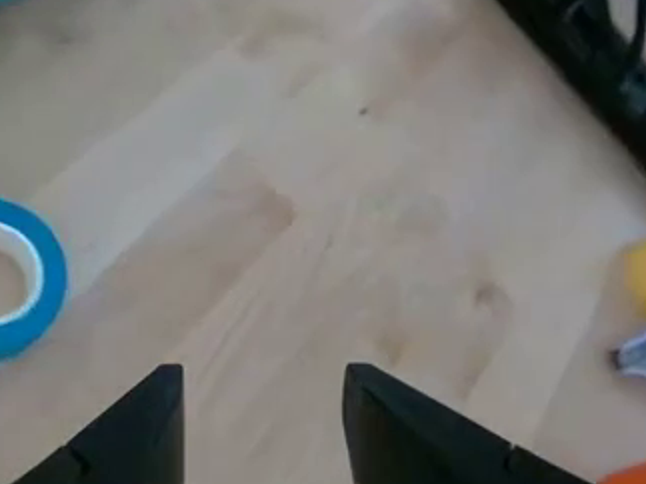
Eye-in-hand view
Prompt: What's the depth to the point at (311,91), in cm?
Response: 39.1 cm

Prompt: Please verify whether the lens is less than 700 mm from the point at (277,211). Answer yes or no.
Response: Yes

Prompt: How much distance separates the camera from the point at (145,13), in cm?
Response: 34.3 cm

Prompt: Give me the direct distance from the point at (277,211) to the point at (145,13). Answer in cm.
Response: 12.9 cm

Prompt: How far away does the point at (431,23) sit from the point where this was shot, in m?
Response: 0.480 m

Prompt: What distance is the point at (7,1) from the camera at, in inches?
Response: 11.7 in

